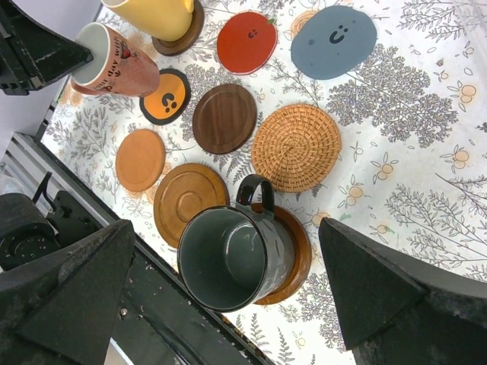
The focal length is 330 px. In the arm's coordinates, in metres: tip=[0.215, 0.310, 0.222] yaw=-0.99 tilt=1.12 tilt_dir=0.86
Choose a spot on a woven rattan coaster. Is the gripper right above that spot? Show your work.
Woven rattan coaster: pixel (297, 141)
Where the gripper would land: (332, 236)
Gap right in the image ≈ -0.031 m
Gap up in the image ≈ 0.103 m
Image right, in the arm's axes = (cos(yaw), sin(yaw)) = (cos(-0.99), sin(-0.99)) = (0.549, -0.836)
Image up, in the arm's axes = (-sin(yaw), cos(yaw)) = (0.836, 0.549)
Move = gap right * image right + gap up * image up = -0.031 * (0.549, -0.836) + 0.103 * (0.836, 0.549) = (0.069, 0.082) m
Target = tip + move = (0.215, 0.310) + (0.069, 0.082) = (0.284, 0.392) m
Length of the move = sqrt(0.069^2 + 0.082^2) = 0.107 m
Lined up (within 0.02 m)? 0.107 >= 0.02, so no
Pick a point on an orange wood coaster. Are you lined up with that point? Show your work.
Orange wood coaster: pixel (140, 159)
Where the gripper would land: (332, 236)
Gap right in the image ≈ -0.258 m
Gap up in the image ≈ 0.111 m
Image right, in the arm's axes = (cos(yaw), sin(yaw)) = (cos(-0.99), sin(-0.99)) = (0.549, -0.836)
Image up, in the arm's axes = (-sin(yaw), cos(yaw)) = (0.836, 0.549)
Move = gap right * image right + gap up * image up = -0.258 * (0.549, -0.836) + 0.111 * (0.836, 0.549) = (-0.049, 0.277) m
Target = tip + move = (0.215, 0.310) + (-0.049, 0.277) = (0.166, 0.587) m
Length of the move = sqrt((-0.049)^2 + 0.277^2) = 0.281 m
Lined up (within 0.02 m)? 0.281 >= 0.02, so no
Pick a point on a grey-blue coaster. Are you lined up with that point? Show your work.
Grey-blue coaster: pixel (332, 45)
Where the gripper would land: (332, 236)
Gap right in the image ≈ 0.013 m
Gap up in the image ≈ 0.206 m
Image right, in the arm's axes = (cos(yaw), sin(yaw)) = (cos(-0.99), sin(-0.99)) = (0.549, -0.836)
Image up, in the arm's axes = (-sin(yaw), cos(yaw)) = (0.836, 0.549)
Move = gap right * image right + gap up * image up = 0.013 * (0.549, -0.836) + 0.206 * (0.836, 0.549) = (0.179, 0.102) m
Target = tip + move = (0.215, 0.310) + (0.179, 0.102) = (0.394, 0.412) m
Length of the move = sqrt(0.179^2 + 0.102^2) = 0.206 m
Lined up (within 0.02 m)? 0.206 >= 0.02, so no
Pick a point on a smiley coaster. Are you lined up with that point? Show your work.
Smiley coaster: pixel (163, 106)
Where the gripper would land: (332, 236)
Gap right in the image ≈ -0.221 m
Gap up in the image ≈ 0.183 m
Image right, in the arm's axes = (cos(yaw), sin(yaw)) = (cos(-0.99), sin(-0.99)) = (0.549, -0.836)
Image up, in the arm's axes = (-sin(yaw), cos(yaw)) = (0.836, 0.549)
Move = gap right * image right + gap up * image up = -0.221 * (0.549, -0.836) + 0.183 * (0.836, 0.549) = (0.032, 0.285) m
Target = tip + move = (0.215, 0.310) + (0.032, 0.285) = (0.247, 0.595) m
Length of the move = sqrt(0.032^2 + 0.285^2) = 0.287 m
Lined up (within 0.02 m)? 0.287 >= 0.02, so no
